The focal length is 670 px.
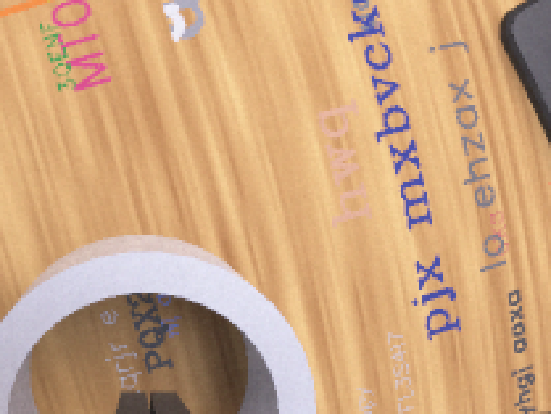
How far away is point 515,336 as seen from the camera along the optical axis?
0.823 ft

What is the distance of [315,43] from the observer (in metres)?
0.23

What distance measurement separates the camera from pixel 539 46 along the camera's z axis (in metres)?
0.24

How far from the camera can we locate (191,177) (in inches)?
8.61

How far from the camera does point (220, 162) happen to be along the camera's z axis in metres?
0.22

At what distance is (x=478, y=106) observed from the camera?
0.24 m

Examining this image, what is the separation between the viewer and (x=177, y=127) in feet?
0.71

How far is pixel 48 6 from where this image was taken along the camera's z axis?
0.20 m

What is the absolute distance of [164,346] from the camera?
8.64 inches

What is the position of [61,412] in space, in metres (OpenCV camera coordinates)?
(-0.072, 0.071, 0.213)
